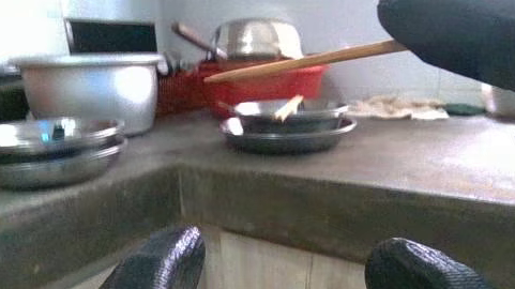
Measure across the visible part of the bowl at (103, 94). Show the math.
Actual size ≈ 19.9 cm
Opposite edges: (26, 94), (156, 94)
Apparent size = 156 - 26 = 130 px
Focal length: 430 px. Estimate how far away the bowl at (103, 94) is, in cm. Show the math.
Depth = focal length · actual size / apparent size = 430 · 19.9 / 130 = 65.8 cm
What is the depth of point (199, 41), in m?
0.68
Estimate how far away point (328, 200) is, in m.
0.43
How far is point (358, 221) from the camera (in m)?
0.42
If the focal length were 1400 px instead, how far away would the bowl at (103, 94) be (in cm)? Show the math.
Depth = focal length · actual size / apparent size = 1400 · 19.9 / 130 = 214.3 cm
